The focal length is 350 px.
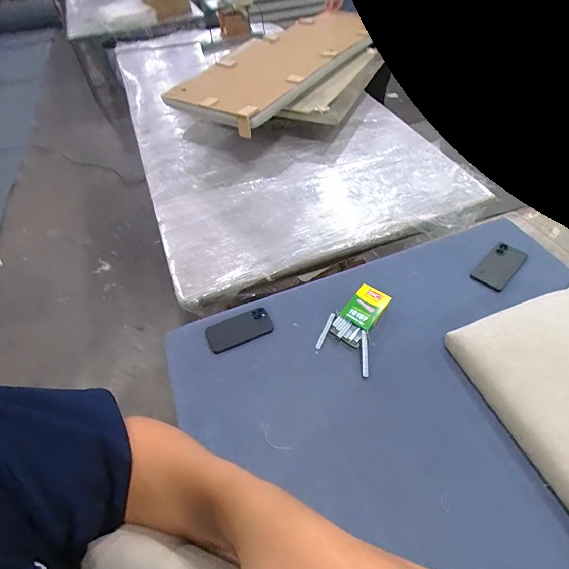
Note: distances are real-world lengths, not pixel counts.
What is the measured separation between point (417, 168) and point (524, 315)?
25.56 inches

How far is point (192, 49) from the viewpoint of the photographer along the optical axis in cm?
202.0

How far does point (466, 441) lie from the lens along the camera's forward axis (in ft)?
2.071

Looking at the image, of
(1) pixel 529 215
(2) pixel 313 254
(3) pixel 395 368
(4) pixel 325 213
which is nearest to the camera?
(3) pixel 395 368

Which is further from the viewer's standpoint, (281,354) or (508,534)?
(281,354)

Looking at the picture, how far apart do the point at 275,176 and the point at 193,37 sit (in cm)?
132.2

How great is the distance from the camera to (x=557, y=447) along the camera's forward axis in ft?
1.903

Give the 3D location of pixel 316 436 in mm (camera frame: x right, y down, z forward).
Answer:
(60, 288, 668)

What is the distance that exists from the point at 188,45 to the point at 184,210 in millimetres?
1402

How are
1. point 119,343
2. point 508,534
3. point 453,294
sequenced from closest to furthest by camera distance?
1. point 508,534
2. point 453,294
3. point 119,343

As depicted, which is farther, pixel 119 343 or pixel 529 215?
pixel 529 215

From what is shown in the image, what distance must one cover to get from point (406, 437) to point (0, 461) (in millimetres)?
631

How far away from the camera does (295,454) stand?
65.9cm

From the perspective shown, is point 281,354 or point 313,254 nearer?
point 281,354

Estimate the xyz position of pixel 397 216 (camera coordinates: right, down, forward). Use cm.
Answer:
(33.6, -20.1, 105.1)

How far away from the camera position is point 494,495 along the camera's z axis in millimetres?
578

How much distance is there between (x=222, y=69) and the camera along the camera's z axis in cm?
127.2

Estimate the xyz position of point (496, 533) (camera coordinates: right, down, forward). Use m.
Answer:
(0.334, 0.391, 0.555)

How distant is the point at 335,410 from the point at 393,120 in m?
1.166

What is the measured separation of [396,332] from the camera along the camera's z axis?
784 millimetres

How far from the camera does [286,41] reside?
1434 mm

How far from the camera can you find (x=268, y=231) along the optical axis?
1.050 m

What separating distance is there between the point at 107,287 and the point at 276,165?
48.50 inches
